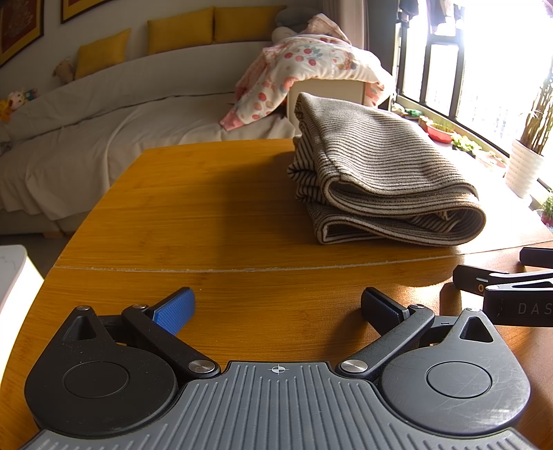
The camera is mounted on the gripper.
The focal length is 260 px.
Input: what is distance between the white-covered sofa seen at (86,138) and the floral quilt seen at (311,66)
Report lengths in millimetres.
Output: 865 mm.
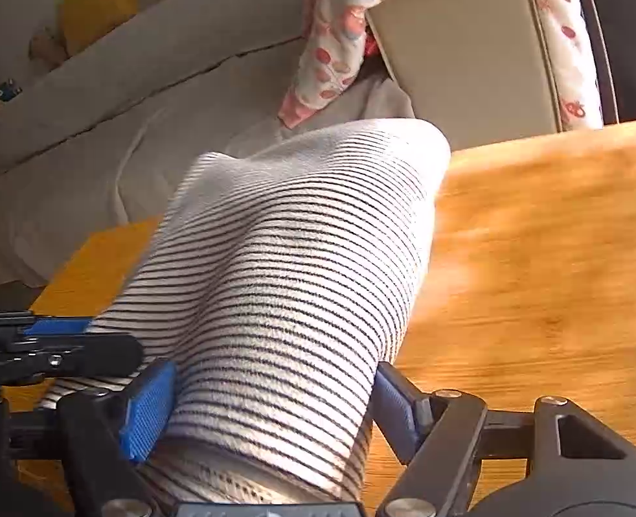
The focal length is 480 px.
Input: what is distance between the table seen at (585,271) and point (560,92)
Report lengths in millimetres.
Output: 559 mm.
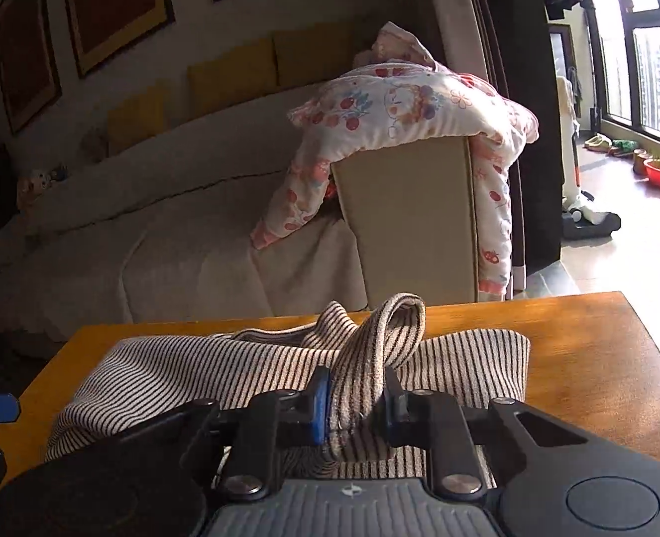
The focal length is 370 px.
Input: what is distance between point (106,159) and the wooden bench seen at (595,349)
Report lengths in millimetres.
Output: 1932 mm.
